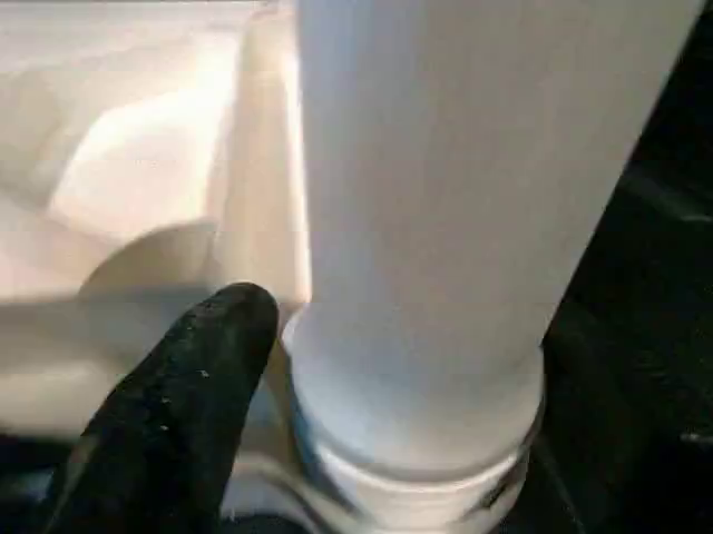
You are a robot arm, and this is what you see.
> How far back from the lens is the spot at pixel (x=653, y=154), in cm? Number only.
25.4
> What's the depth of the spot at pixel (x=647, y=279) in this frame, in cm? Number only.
18.5
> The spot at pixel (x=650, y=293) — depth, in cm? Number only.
18.0
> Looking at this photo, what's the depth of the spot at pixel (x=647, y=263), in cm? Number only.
19.1
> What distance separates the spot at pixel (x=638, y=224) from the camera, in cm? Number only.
20.9
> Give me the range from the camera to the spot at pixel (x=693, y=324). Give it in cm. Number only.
16.7
